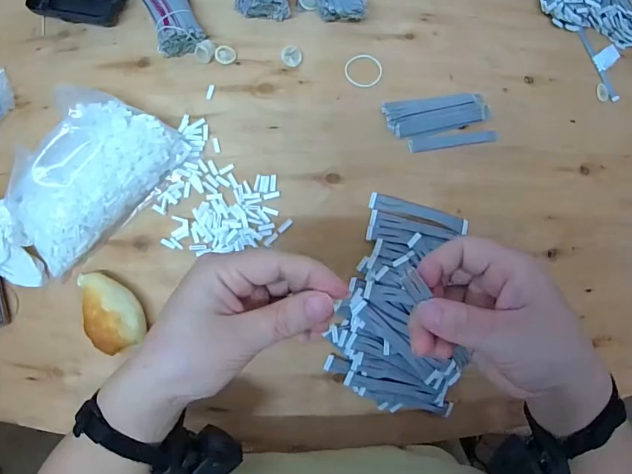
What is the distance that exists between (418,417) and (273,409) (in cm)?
12.9

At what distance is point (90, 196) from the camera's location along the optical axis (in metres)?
0.335

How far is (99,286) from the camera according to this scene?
1.132ft

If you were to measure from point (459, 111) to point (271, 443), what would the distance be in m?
0.328

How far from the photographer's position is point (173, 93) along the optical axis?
0.382 meters

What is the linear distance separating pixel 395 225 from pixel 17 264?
0.337 m

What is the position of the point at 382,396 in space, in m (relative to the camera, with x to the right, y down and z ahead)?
(0.060, 0.134, 0.368)

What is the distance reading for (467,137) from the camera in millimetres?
388

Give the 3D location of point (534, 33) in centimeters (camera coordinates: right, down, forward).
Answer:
(23.5, -19.7, 39.7)

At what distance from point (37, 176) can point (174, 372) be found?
0.201 m

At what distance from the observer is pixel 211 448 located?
0.873ft

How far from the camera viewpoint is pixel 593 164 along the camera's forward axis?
1.295ft

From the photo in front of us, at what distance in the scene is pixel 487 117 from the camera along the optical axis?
15.29 inches

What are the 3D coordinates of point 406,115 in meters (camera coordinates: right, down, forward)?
(0.081, -0.102, 0.379)

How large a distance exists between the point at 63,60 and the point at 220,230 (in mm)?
239

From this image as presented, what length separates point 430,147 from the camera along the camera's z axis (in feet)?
1.267

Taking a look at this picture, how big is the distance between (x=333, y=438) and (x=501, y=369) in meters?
0.196

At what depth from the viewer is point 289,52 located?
1.244 feet
